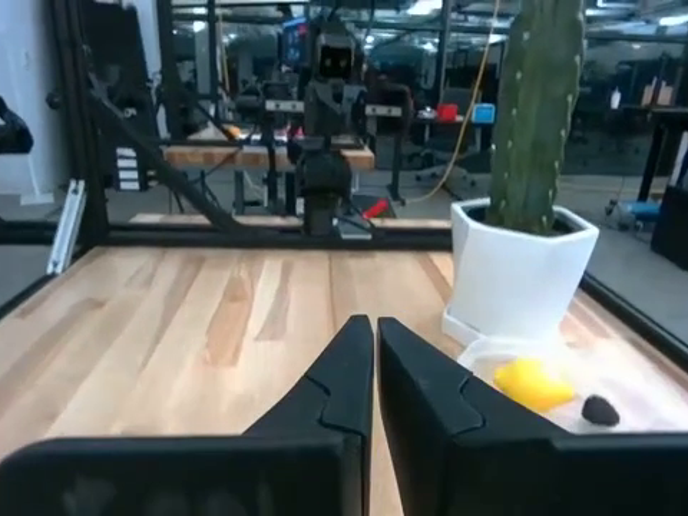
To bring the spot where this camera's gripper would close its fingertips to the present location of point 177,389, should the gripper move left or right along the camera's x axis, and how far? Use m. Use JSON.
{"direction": "left", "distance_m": 0.158}

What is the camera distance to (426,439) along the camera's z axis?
7.2cm

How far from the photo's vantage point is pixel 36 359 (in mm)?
447

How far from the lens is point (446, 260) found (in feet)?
2.425

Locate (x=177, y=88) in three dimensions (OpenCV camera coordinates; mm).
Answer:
(-852, -867, 2379)

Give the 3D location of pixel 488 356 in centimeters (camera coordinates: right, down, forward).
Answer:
(13.7, 9.3, 44.8)

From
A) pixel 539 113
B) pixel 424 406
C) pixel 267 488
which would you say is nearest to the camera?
pixel 267 488

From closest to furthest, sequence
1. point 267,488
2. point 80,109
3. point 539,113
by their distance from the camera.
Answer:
point 267,488 → point 539,113 → point 80,109

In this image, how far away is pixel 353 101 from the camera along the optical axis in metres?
0.573

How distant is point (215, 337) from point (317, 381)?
1.479ft

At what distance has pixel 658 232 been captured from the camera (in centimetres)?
344.1

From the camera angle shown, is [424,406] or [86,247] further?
[86,247]

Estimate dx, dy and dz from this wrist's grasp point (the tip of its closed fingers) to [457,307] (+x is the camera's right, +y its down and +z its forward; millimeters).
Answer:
(112, 34, 394)

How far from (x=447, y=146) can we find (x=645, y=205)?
1865 millimetres

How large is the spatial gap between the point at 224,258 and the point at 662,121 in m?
4.181

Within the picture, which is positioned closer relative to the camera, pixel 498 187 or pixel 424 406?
pixel 424 406

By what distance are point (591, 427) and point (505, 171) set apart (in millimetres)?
238

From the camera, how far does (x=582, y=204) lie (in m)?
4.559

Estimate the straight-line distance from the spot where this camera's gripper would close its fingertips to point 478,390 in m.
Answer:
0.039

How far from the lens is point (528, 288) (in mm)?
447

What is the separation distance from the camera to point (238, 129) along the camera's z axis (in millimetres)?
2099

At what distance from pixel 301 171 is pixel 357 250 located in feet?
0.504

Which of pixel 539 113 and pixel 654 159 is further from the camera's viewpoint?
pixel 654 159

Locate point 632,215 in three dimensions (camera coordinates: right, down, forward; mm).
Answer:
(2363, -346, 3841)

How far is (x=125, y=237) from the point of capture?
744 mm

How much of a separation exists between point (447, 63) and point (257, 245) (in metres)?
4.323

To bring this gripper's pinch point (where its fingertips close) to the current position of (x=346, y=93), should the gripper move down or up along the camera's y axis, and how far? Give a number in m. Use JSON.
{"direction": "up", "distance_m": 0.218}
